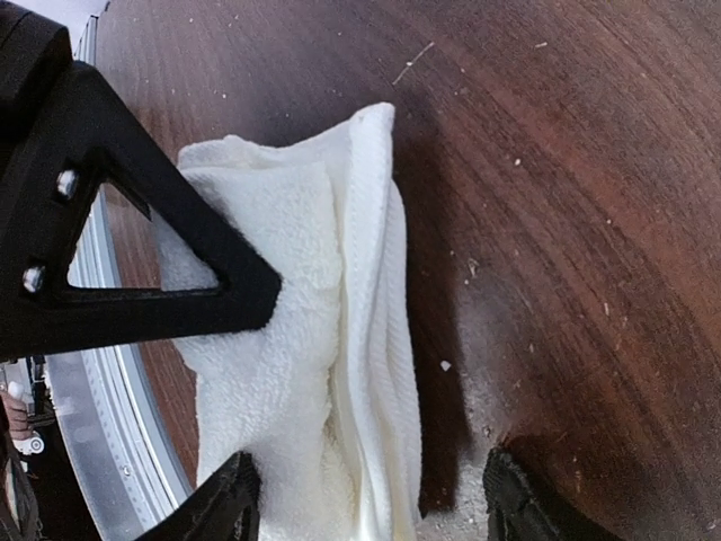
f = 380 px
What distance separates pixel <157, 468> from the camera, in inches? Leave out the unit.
8.9

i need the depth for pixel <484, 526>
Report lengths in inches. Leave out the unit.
3.7

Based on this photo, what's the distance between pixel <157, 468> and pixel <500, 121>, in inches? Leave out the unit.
11.8

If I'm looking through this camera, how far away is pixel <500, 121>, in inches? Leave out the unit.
3.6

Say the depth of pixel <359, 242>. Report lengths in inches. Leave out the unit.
3.7

